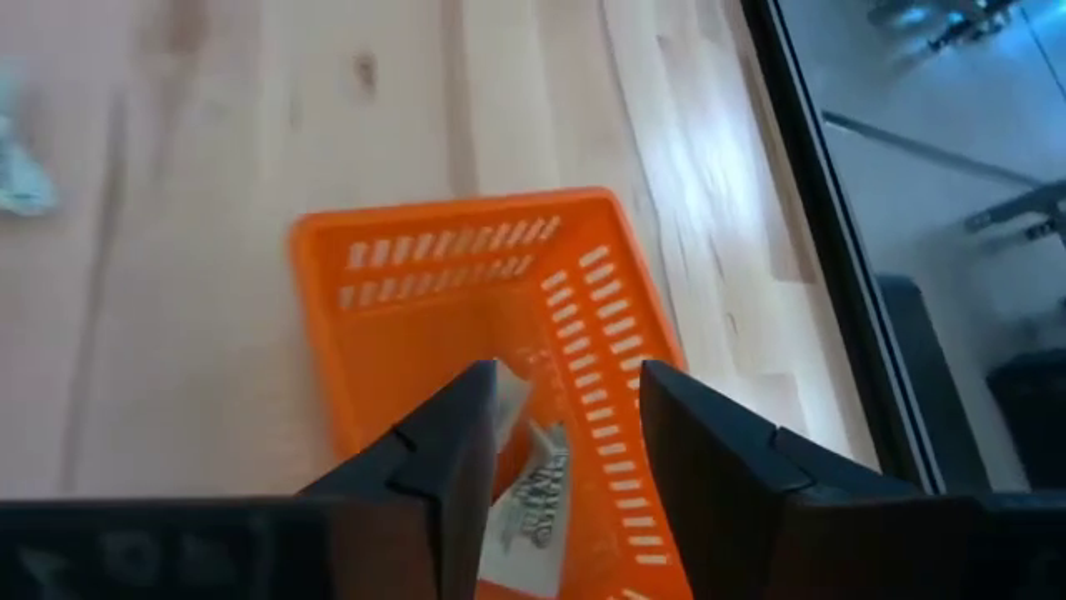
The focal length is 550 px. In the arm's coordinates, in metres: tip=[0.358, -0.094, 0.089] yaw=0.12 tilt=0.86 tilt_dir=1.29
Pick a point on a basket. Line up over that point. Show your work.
Basket: at (445, 284)
Going straight down, the gripper lands at: (442, 451)
Offset right in the image ≈ -0.007 m
Offset up in the image ≈ 0.057 m
Image right, in the arm's axes = (cos(yaw), sin(yaw)) = (cos(0.12), sin(0.12)) = (0.993, 0.120)
Image up, in the arm's axes = (-sin(yaw), cos(yaw)) = (-0.120, 0.993)
Move = offset right × image right + offset up × image up = -0.007 × (0.993, 0.120) + 0.057 × (-0.120, 0.993) = (-0.014, 0.056) m
Goal = tip + move = (0.358, -0.094) + (-0.014, 0.056) = (0.344, -0.038) m
Length of the move = √((-0.014)² + 0.056²) = 0.058 m
Lined up before the move (within 0.02 m)? 0.058 ≥ 0.02, so no
